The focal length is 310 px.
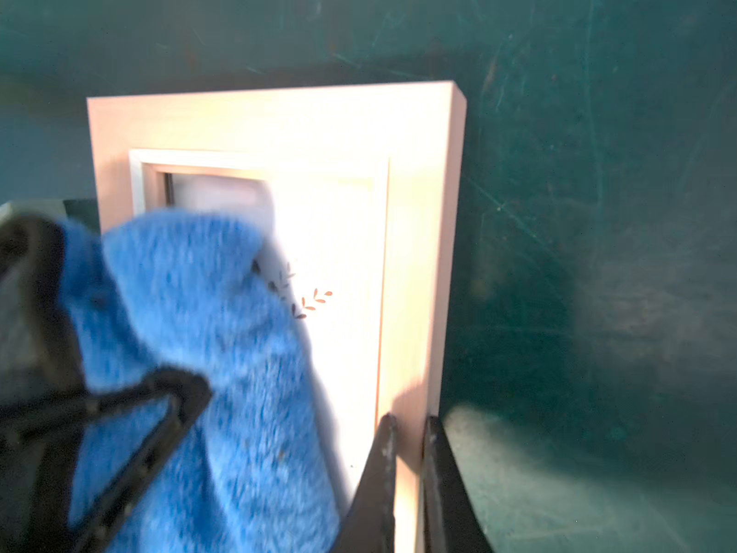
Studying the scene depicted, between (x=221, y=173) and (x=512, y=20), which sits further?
(x=221, y=173)

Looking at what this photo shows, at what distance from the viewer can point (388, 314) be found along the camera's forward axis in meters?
0.09

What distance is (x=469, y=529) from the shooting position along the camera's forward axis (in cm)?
5.8

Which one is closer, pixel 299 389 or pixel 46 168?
pixel 299 389

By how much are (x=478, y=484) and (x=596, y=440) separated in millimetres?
41

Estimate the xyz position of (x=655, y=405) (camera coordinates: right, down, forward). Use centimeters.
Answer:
(8.0, 3.3, 8.0)

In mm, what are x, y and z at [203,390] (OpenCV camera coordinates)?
(-57, 37, 115)

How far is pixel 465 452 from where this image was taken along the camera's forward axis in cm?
10.6

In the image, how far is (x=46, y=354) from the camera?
0.300ft

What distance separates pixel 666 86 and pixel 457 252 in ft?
0.21

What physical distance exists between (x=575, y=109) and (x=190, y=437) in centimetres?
15.7

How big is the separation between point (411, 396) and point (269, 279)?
6.5 cm

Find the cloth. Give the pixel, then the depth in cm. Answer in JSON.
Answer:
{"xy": [204, 310], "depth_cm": 10.6}

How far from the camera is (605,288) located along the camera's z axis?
80 millimetres

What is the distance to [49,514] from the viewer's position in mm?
94

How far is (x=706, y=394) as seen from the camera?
0.07 metres

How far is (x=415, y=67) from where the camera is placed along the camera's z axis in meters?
0.09

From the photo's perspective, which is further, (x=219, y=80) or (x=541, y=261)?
(x=219, y=80)
